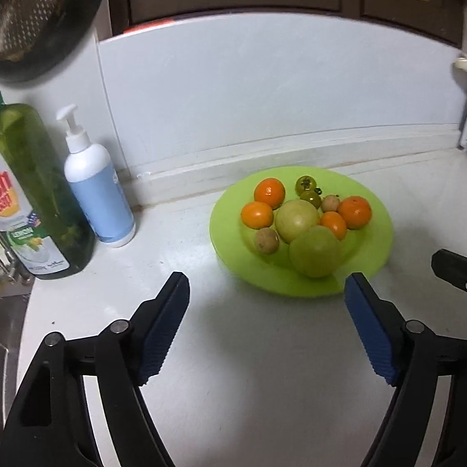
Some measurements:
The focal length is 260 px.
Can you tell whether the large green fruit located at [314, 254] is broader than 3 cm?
Yes
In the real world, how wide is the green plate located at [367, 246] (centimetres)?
About 21.6 cm
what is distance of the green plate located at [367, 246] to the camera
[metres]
About 0.270 m
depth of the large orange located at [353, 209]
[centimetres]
About 28.4 cm
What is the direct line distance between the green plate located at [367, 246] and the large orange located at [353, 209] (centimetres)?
About 4.6 cm
